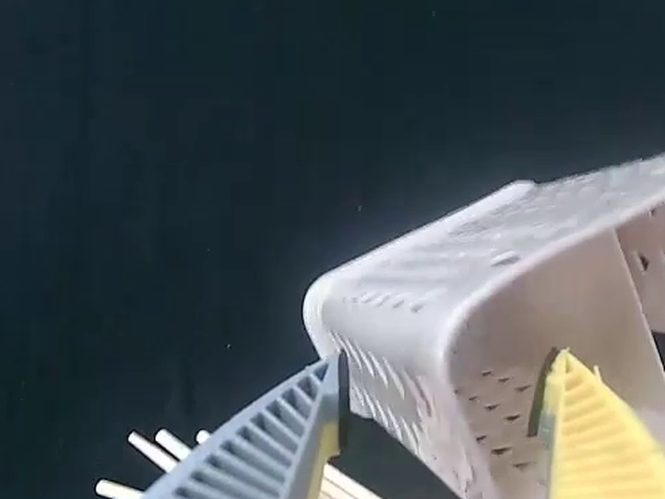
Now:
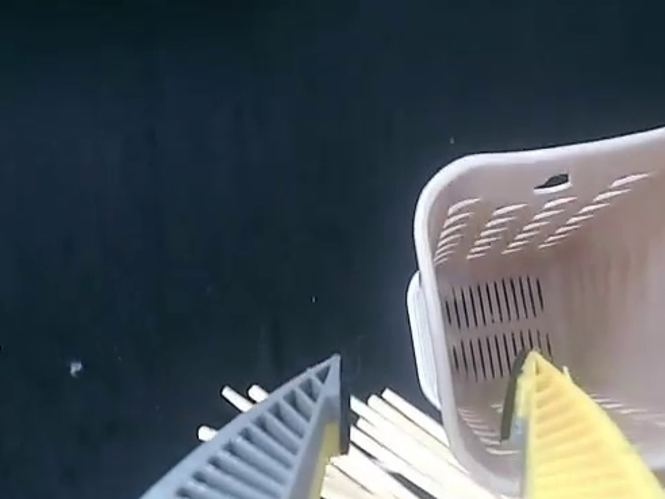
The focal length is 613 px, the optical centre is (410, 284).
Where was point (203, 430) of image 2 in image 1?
[102, 485]
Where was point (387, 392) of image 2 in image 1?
hidden
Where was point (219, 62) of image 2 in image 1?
[144, 156]
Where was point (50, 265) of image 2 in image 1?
out of view
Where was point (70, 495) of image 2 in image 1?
out of view
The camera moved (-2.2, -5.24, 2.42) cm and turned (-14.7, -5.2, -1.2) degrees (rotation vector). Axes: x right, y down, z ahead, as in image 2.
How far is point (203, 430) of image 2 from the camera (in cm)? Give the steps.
Same point in image 1: (102, 485)
Lens distortion: small
With the camera's turn undone = (102, 485) rotated by (14.7, 5.2, 1.2) degrees = (179, 311)
Disparity in y = 311 - 430 = -119 px
Pixels from centre = 311 - 284 = 27 px
Depth = (focal length * move down - pixels from centre * move ahead) / disparity = (613 * (-5.24) - 27 * 2.42) / (-119) = (-3212.12 - 65.34) / (-119) = -3277.46 / (-119) = 27.5 cm
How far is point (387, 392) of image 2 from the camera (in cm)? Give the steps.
Same point in image 1: hidden, so can't triangulate
Estimated depth: about 28.6 cm
